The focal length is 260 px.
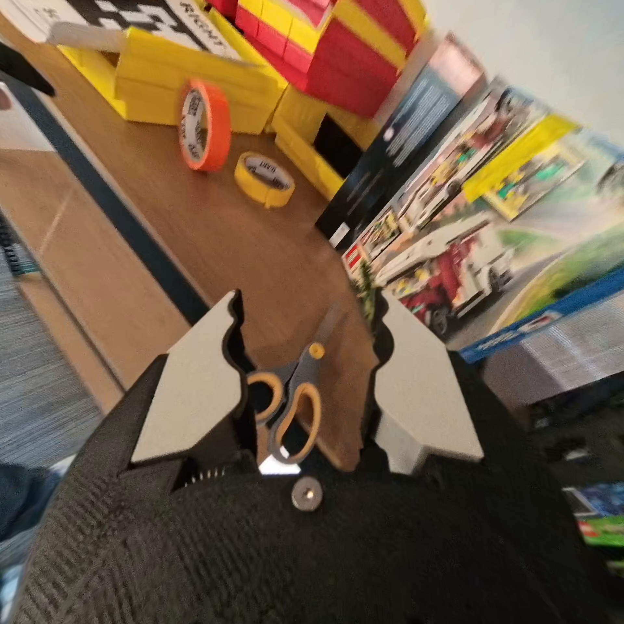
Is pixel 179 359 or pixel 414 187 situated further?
pixel 414 187

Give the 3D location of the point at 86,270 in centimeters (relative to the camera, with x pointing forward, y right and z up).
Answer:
(72.1, -62.0, 11.4)

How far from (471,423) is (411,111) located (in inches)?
14.46

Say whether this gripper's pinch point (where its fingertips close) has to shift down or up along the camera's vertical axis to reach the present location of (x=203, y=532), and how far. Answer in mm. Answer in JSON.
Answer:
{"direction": "down", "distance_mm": 51}

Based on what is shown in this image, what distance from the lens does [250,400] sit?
0.263 metres

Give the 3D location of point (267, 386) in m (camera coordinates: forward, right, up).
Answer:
(0.252, -0.042, -0.072)

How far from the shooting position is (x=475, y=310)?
0.253 m

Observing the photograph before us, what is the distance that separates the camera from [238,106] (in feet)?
1.450

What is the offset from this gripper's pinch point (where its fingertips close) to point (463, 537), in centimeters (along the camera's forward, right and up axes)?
(-10.9, 2.7, -5.2)

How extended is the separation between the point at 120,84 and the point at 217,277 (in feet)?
0.858

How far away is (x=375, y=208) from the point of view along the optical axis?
0.375 metres

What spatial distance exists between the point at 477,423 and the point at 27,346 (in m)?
1.599

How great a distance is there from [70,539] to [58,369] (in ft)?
4.848

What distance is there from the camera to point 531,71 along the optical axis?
1.607 feet

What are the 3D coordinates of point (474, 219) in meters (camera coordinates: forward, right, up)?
(0.259, 0.161, 0.091)

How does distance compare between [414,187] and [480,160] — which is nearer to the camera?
[480,160]

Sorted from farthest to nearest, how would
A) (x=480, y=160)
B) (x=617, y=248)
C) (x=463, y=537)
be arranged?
1. (x=480, y=160)
2. (x=617, y=248)
3. (x=463, y=537)

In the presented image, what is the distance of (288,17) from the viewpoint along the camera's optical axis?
421 millimetres

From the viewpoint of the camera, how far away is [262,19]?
448 mm

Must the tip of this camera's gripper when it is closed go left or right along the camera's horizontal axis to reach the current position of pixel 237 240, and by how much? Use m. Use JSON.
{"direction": "left", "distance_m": 0.093}

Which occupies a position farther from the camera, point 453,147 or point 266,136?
point 266,136

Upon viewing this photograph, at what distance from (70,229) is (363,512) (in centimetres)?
104.2

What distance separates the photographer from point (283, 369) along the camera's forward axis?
0.820 ft

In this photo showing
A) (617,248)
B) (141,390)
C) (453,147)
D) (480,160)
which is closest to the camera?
(141,390)

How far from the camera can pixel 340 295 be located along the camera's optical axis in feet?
1.235

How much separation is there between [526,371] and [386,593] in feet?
2.286

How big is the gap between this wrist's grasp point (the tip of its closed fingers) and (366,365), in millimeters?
201
